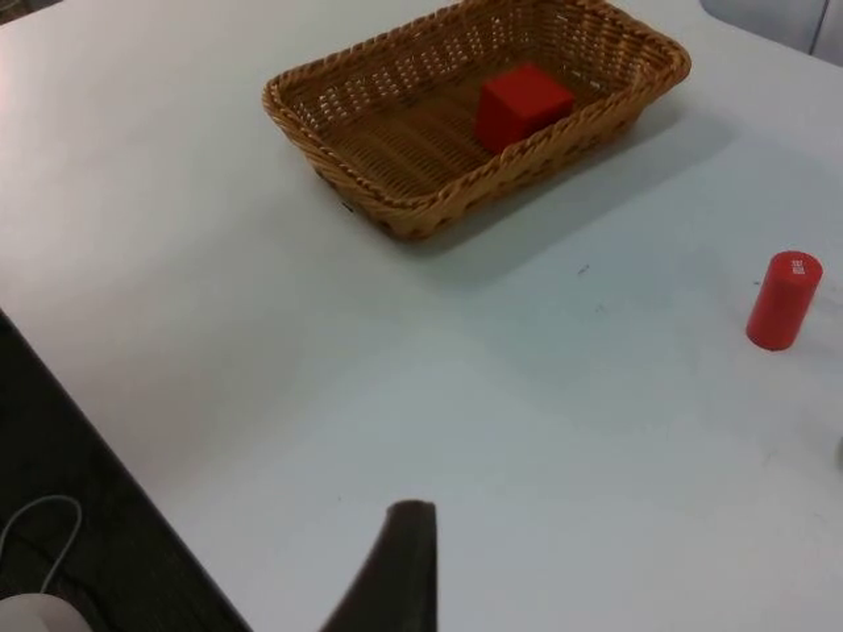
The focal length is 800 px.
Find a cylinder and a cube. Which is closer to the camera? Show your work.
Cylinder: pixel (784, 299), depth ≈ 47.0 cm
Cube: pixel (523, 104), depth ≈ 57.5 cm
Compare the depths: 47.0 < 57.5
Answer: cylinder
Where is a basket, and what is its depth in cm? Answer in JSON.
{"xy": [397, 210], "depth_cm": 52.2}
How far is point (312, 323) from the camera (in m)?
0.533
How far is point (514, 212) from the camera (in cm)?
59.9
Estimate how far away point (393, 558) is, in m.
0.095
